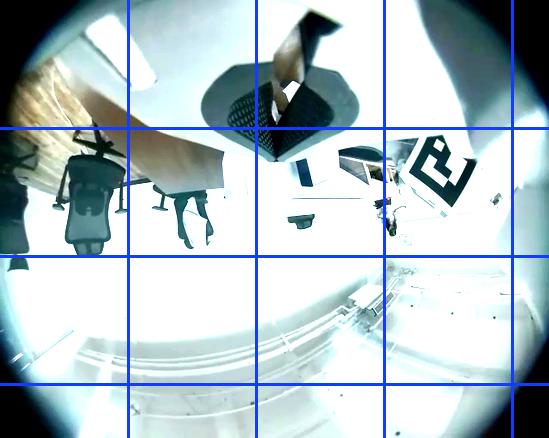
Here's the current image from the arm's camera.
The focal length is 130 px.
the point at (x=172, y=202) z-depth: 1.6 meters
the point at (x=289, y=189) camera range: 0.2 meters
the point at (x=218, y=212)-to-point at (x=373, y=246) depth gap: 1.6 meters
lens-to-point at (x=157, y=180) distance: 0.5 meters
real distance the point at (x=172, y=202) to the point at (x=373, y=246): 5.0 meters
